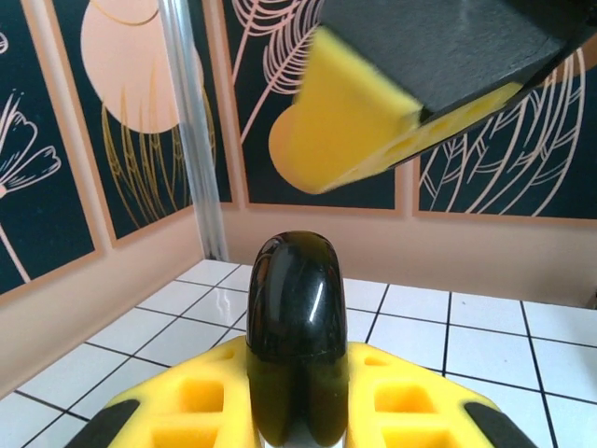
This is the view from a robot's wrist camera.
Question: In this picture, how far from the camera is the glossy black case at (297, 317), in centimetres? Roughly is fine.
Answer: 7cm

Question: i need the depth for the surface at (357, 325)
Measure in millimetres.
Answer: 538mm

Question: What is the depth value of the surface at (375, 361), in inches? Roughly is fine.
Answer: 3in

